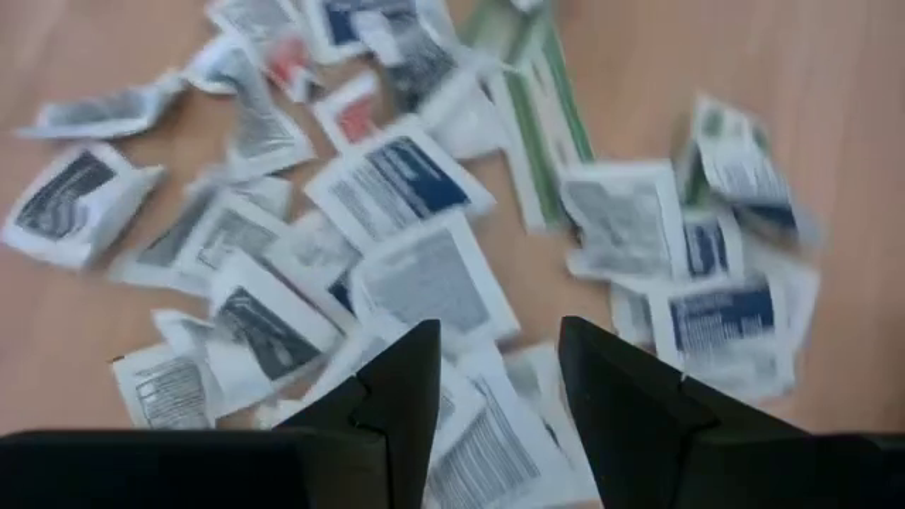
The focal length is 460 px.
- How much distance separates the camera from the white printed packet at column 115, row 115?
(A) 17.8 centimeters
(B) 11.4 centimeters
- (A) 17.8 centimeters
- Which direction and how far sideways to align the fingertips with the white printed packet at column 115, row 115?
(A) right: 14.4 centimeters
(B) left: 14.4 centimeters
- (B) left: 14.4 centimeters
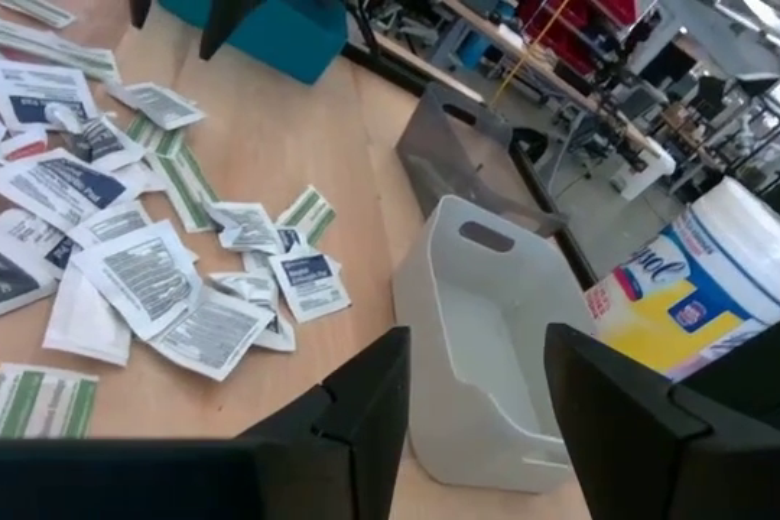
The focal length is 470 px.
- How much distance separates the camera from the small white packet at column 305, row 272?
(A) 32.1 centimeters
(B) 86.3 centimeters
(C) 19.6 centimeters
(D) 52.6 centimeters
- (A) 32.1 centimeters
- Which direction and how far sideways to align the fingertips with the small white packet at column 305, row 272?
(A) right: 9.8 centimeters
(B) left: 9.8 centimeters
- (B) left: 9.8 centimeters
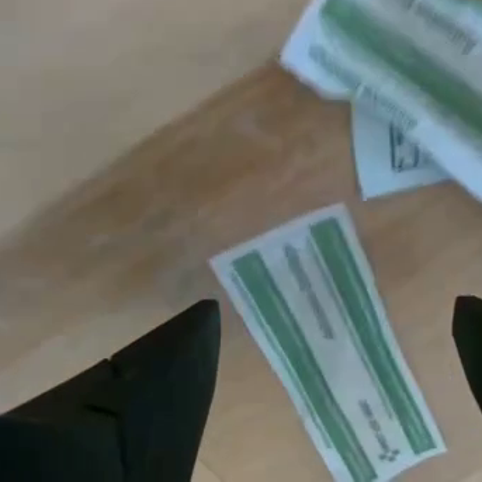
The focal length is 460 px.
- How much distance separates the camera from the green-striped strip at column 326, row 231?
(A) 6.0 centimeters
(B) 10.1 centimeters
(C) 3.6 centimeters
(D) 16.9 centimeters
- (B) 10.1 centimeters
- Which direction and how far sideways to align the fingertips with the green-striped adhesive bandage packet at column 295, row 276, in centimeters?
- left: 0.9 centimeters
